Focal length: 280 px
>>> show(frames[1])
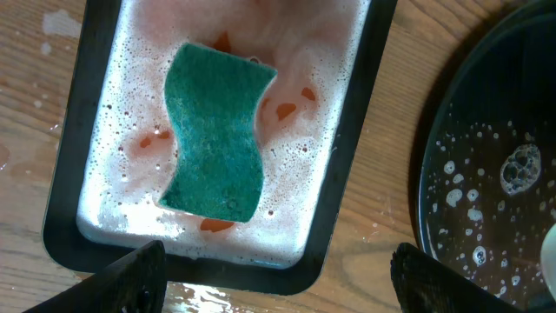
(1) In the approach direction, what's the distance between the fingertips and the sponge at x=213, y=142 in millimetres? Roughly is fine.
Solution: 107mm
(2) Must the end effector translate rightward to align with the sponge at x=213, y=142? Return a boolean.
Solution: False
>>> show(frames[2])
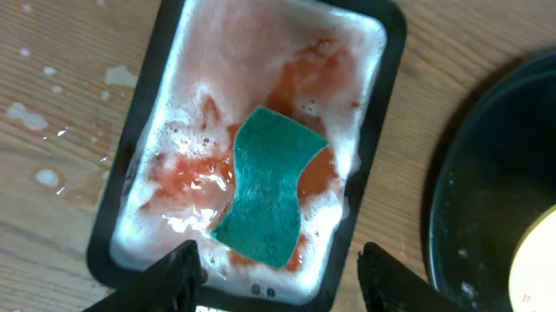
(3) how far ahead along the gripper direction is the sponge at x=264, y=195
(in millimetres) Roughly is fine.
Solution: 112mm
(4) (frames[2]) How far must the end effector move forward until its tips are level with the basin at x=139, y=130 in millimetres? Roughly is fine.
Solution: 136mm
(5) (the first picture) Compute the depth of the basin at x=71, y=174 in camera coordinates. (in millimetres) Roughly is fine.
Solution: 183mm
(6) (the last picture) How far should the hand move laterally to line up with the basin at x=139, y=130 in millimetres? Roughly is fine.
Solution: 110mm to the left
